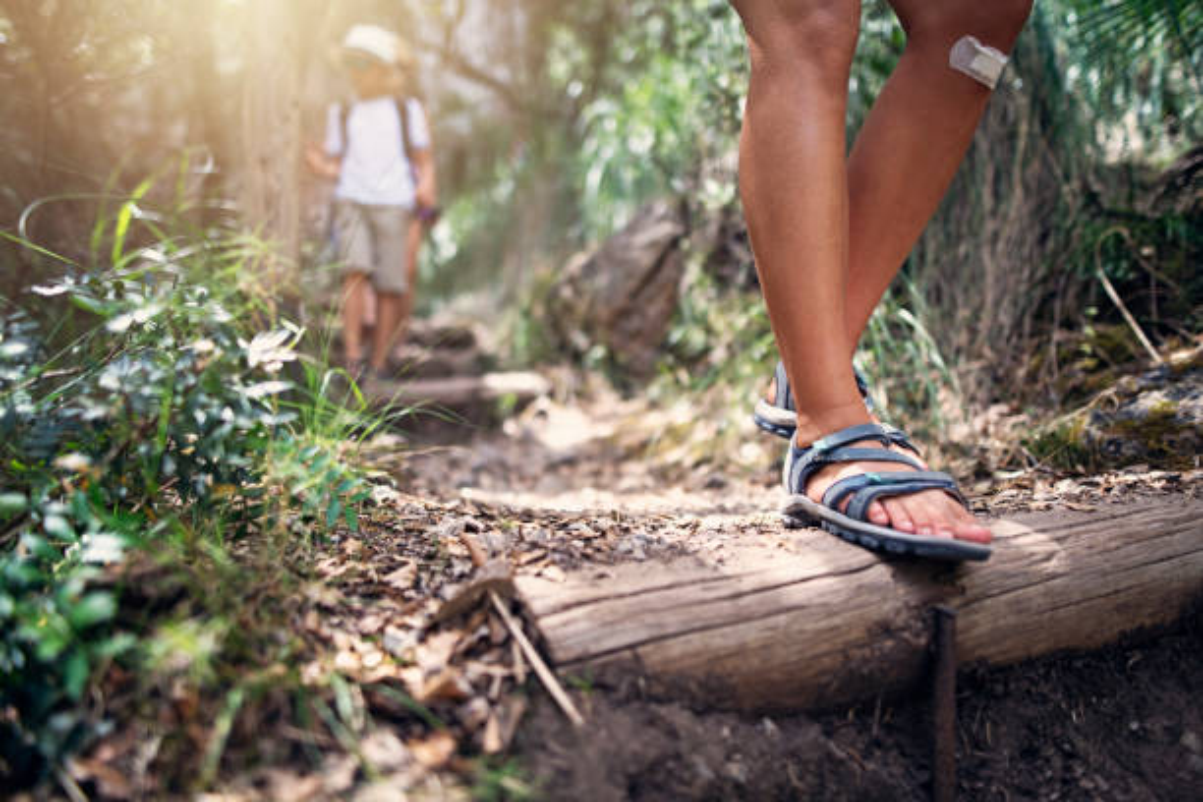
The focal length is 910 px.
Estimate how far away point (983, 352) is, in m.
1.83
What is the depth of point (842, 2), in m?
1.04
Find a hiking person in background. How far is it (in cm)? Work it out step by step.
Position in the image: (376, 191)
Edges: (376, 26), (376, 372)
Size in the image = 372 - 26 = 346 px
Real size ≈ 115.7 cm
Depth = focal length * real size / size in the image = 910 * 115.7 / 346 = 304.3 cm
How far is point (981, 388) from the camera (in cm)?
178.6
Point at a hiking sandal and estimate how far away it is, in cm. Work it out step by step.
Position in the image: (869, 494)
Edges: (787, 457), (991, 551)
Size in the image = sqrt((991 - 787)^2 + (551 - 457)^2) = 225 px
Real size ≈ 25.9 cm
Depth = focal length * real size / size in the image = 910 * 25.9 / 225 = 104.8 cm
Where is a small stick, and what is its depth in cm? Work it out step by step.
Position in the image: (525, 641)
Edges: (460, 533), (576, 726)
Size in the image = sqrt((576 - 460)^2 + (726 - 533)^2) = 225 px
Real size ≈ 20.6 cm
Depth = focal length * real size / size in the image = 910 * 20.6 / 225 = 83.3 cm
